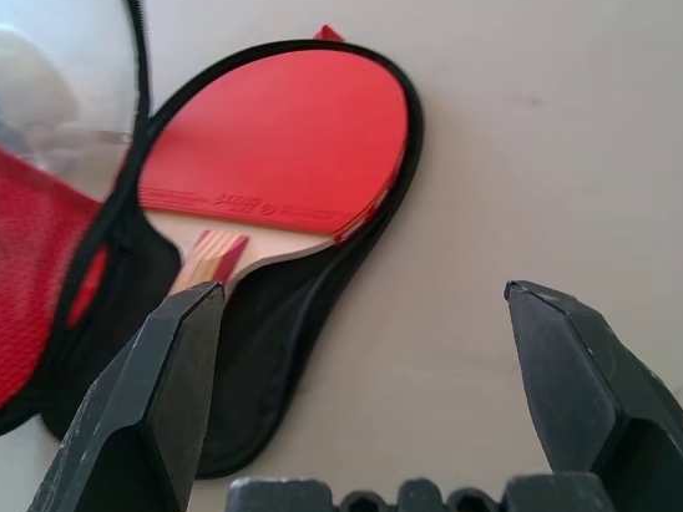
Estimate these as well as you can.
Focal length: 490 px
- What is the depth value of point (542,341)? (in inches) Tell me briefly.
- Around 4.1 inches.
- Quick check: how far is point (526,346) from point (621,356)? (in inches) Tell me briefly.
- Around 1.0 inches, point to point.
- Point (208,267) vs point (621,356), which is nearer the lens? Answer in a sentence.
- That would be point (621,356).
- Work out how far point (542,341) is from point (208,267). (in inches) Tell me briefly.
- Straight line: 6.5 inches.
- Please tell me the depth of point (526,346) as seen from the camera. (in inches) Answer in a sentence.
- It's about 4.4 inches away.
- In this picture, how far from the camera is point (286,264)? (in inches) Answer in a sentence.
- It's 9.3 inches away.
